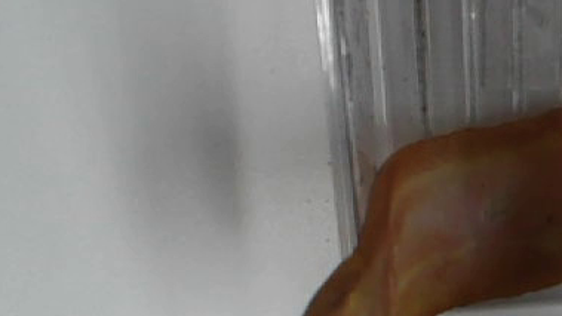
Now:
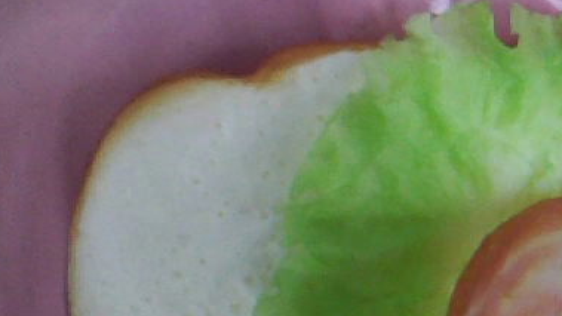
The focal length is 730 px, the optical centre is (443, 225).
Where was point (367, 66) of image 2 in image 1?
out of view
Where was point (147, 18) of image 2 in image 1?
out of view
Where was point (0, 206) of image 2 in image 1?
out of view
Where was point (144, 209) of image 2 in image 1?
out of view
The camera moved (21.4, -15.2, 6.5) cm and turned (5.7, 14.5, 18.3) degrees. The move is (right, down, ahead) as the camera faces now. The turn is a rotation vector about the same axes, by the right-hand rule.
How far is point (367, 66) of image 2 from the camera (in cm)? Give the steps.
Same point in image 1: out of view, so can't triangulate
Estimated depth: about 13.6 cm
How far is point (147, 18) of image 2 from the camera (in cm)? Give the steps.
Same point in image 1: out of view, so can't triangulate
Estimated depth: about 13.7 cm
